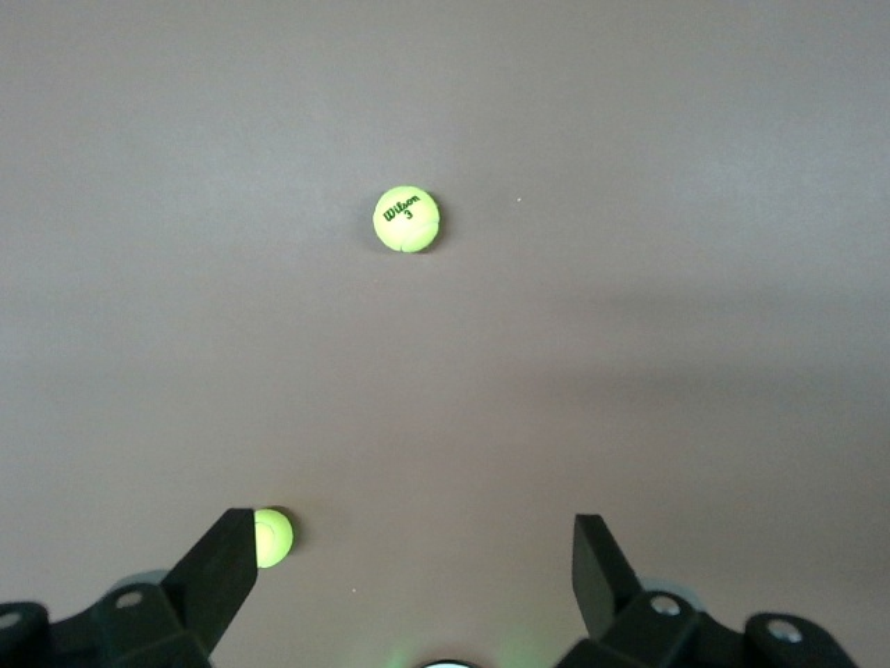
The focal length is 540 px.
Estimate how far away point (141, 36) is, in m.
0.581
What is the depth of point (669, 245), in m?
0.592
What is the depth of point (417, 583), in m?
0.689
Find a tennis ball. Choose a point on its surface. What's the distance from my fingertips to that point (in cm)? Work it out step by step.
Where the fingertips would meet: pixel (415, 543), depth ≈ 16.4 cm
Tennis ball: pixel (408, 220), depth ≈ 54.4 cm
Forward = object depth - fingertip depth = 54.4 - 16.4 = 38.0 cm
Right of the fingertips ≈ -3.1 cm
Down from the fingertips ≈ -18.3 cm
Total distance = √(forward² + right² + down²) = √(38.0² + (-3.1)² + (-18.3)²) = 42.3 cm
